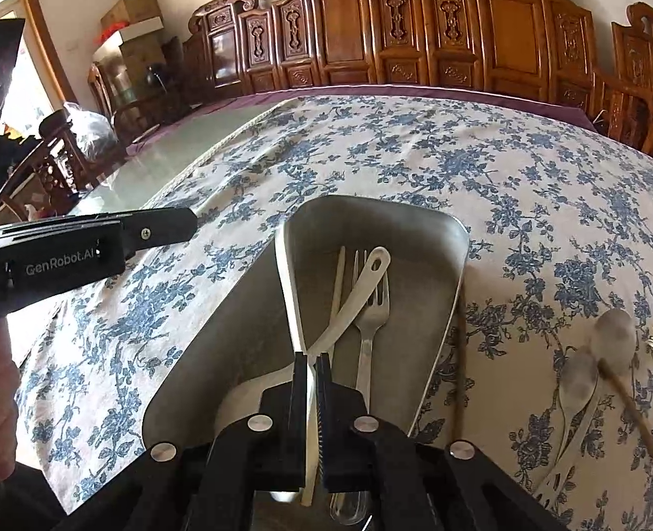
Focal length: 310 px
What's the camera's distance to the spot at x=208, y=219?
34.7 cm.
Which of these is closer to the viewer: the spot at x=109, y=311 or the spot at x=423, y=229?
The spot at x=423, y=229.
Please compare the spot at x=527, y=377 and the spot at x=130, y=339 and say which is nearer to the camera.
The spot at x=527, y=377.
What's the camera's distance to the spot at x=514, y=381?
15.6 cm.
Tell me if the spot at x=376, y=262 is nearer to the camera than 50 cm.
Yes.
